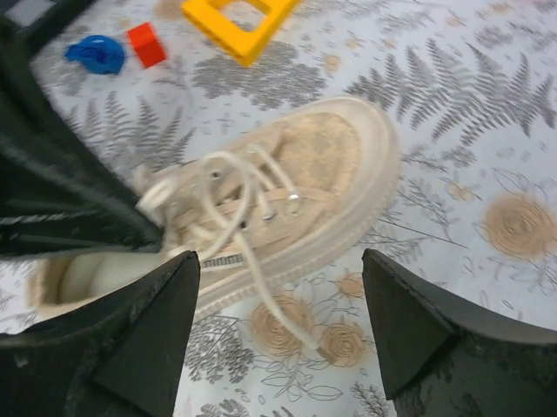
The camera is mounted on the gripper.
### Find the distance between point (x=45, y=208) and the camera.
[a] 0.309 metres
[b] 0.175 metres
b

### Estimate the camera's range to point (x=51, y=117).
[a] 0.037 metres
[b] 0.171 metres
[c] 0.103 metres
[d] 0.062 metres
b

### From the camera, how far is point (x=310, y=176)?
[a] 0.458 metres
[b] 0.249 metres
b

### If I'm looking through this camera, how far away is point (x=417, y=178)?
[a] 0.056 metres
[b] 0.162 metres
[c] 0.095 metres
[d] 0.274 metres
d

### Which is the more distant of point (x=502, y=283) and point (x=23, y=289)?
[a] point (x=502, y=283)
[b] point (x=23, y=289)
b

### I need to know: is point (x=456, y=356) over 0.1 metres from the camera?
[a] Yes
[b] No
b

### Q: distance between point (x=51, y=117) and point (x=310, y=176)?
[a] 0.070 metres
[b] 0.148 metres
b

